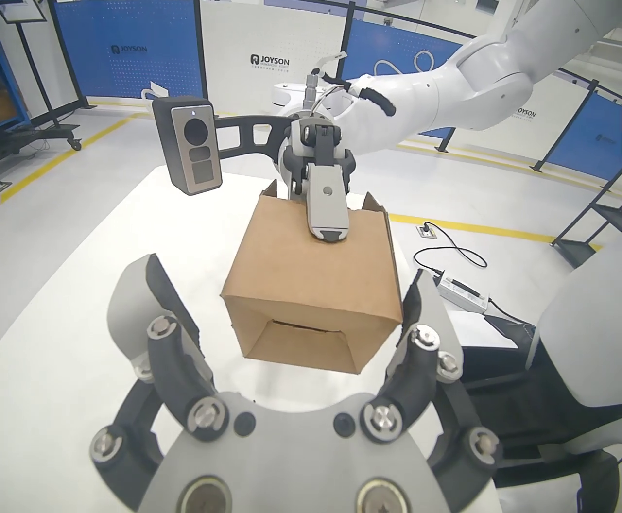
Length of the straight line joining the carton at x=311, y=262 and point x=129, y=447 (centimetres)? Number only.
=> 9.3
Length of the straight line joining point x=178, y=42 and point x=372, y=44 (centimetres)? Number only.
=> 194.1
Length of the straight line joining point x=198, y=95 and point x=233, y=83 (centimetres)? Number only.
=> 42.5
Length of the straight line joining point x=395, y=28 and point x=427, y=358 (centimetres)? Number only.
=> 313.5
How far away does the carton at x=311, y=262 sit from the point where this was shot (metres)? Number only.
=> 0.115
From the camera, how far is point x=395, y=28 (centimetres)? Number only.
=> 206.3
